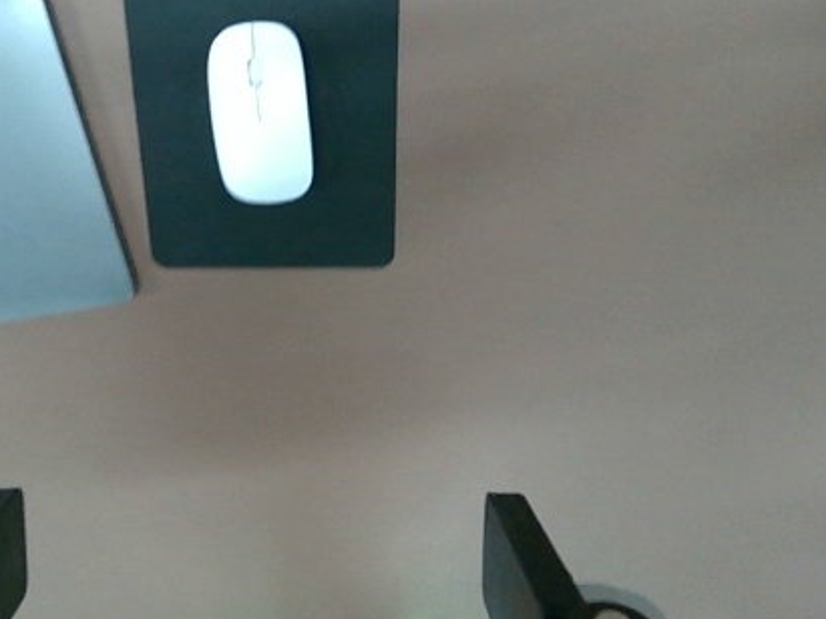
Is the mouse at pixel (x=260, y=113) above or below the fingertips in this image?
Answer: The mouse at pixel (x=260, y=113) appears above the fingertips in the image.
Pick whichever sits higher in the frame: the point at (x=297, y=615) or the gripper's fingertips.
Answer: The gripper's fingertips are higher in the frame.
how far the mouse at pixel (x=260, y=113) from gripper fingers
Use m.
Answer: Measured from the fingertips, the mouse at pixel (x=260, y=113) is 0.329 m away.
